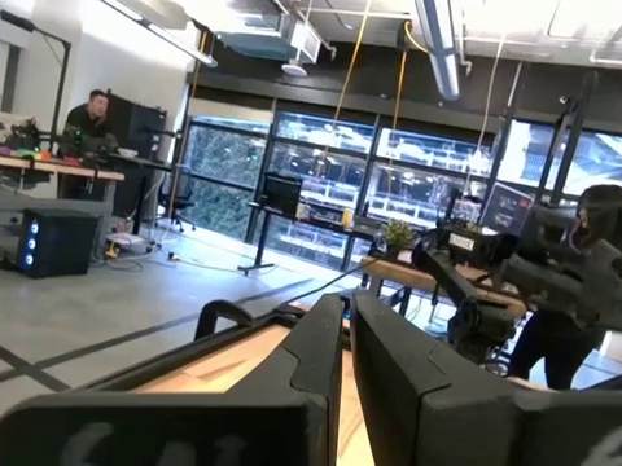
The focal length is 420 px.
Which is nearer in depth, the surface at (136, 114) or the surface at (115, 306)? the surface at (115, 306)
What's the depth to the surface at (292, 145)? 17.1 feet
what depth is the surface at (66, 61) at 13.0 feet
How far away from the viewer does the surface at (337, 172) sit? 16.7 feet
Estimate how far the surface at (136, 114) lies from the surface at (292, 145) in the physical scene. 6.0 feet
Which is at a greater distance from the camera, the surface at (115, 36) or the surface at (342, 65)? the surface at (342, 65)
